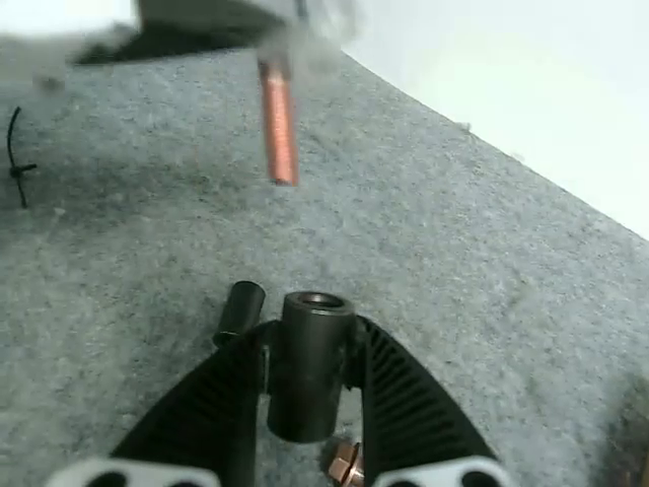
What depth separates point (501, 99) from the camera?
0.43 metres

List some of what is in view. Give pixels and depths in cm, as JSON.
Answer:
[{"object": "black sleeve", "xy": [307, 362], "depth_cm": 11.3}]

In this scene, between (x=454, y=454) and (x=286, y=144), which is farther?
(x=286, y=144)

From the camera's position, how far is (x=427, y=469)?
0.242ft

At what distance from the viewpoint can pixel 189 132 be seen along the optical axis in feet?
1.09

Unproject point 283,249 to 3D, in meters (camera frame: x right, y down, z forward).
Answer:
(-0.031, 0.003, 0.271)

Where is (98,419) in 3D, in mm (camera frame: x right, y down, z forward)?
(-92, 68, 178)

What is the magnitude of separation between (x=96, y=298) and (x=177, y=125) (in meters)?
0.17

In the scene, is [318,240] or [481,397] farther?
[318,240]

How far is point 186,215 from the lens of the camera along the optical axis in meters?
0.27

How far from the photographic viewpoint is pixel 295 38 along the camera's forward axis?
128 mm

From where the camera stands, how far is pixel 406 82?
493mm

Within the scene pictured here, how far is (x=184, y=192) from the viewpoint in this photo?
28.5cm

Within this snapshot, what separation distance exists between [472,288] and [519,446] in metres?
0.10

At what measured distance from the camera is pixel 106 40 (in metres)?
0.12

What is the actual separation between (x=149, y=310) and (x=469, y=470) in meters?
0.18

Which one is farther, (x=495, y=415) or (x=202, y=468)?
(x=495, y=415)

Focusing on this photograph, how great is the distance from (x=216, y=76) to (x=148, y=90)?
0.07m
